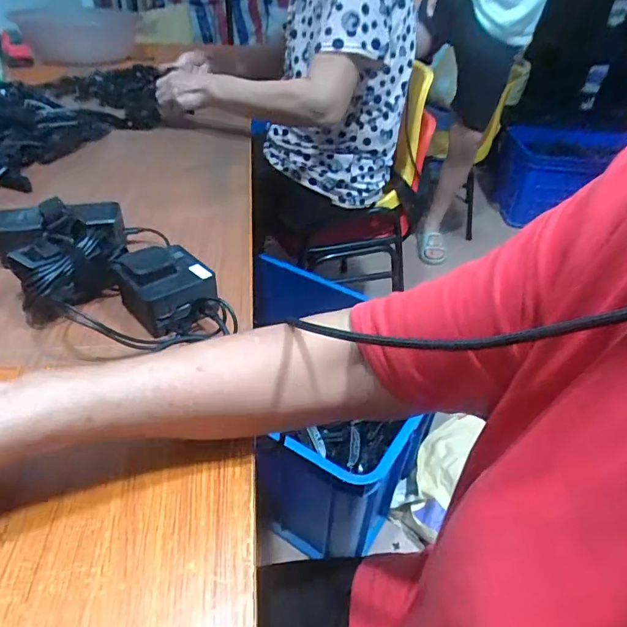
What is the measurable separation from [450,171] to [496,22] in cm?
45.6

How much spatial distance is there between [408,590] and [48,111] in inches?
36.63

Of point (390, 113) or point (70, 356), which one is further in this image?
point (390, 113)

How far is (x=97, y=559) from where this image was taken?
0.906 ft

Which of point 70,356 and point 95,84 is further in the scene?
point 95,84

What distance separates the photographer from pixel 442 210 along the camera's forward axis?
1709 millimetres

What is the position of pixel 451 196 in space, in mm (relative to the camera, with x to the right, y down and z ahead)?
(519, -438, 1717)

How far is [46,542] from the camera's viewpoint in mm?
283

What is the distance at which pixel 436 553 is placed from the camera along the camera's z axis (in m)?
0.27

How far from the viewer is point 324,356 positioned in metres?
0.31

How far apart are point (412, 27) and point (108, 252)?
84.1 cm

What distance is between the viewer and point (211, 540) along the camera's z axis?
0.29m

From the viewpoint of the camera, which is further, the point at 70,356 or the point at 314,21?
the point at 314,21

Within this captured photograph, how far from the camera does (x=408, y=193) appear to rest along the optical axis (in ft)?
3.82

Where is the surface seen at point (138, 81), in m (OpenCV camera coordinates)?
(-0.427, -0.565, 1.113)

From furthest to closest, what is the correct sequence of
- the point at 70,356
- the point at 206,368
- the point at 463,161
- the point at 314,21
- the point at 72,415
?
1. the point at 463,161
2. the point at 314,21
3. the point at 70,356
4. the point at 206,368
5. the point at 72,415

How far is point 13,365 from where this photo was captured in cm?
38.9

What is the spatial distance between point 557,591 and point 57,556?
0.28 m

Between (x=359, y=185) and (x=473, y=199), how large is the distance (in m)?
1.28

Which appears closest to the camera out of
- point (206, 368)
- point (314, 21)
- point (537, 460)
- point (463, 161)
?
point (537, 460)

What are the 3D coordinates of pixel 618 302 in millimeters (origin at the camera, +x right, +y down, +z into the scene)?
(133, -5, 199)

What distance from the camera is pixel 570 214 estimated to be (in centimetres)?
22.6

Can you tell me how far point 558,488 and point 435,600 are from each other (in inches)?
4.11
